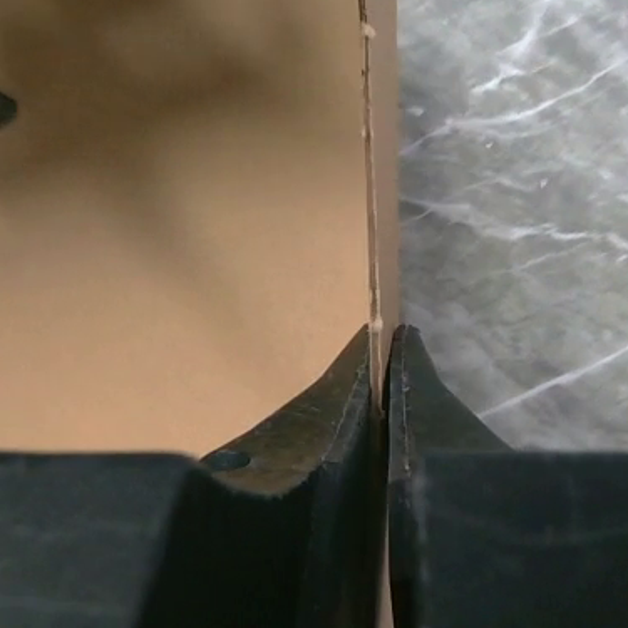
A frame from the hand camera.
my fingertips and the cardboard located at (128, 270): how far apart, in inches? Just the number. 3.4
